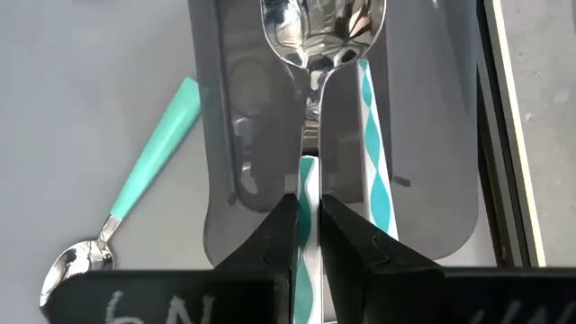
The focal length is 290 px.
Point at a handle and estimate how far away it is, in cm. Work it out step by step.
Position in the image: (183, 111)
Edges: (118, 219), (197, 86)
Apparent span = sqrt((197 - 118)^2 + (219 - 86)^2) = 155 px
Physical span ≈ 10.9 cm
Distance = focal length * physical span / apparent span = 290 * 10.9 / 155 = 20.4 cm
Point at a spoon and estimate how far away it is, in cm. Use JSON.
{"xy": [86, 256], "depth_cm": 20.8}
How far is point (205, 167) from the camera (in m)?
0.218
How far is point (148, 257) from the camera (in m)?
0.221
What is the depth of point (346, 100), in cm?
21.8
